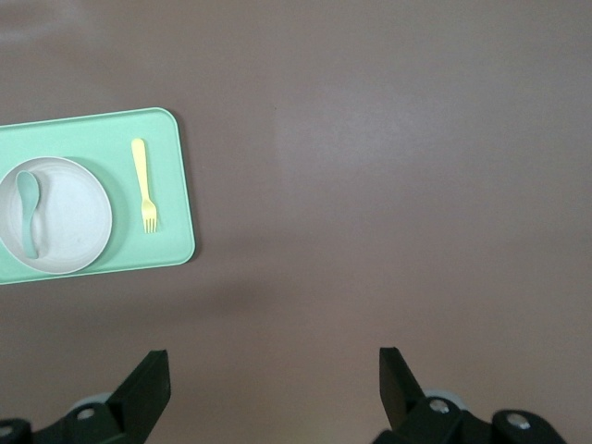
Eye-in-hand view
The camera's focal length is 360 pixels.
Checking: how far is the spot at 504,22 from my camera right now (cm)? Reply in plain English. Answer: The range from the camera to the spot at 504,22 is 57.3 cm.
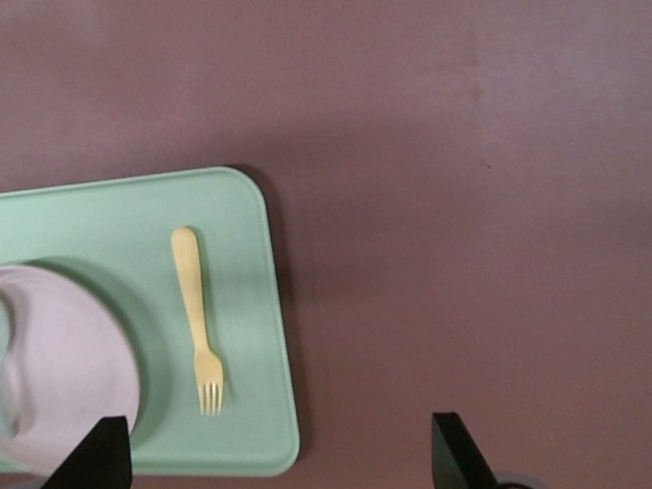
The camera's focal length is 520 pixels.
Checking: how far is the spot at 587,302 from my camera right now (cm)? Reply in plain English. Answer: The range from the camera to the spot at 587,302 is 37.5 cm.
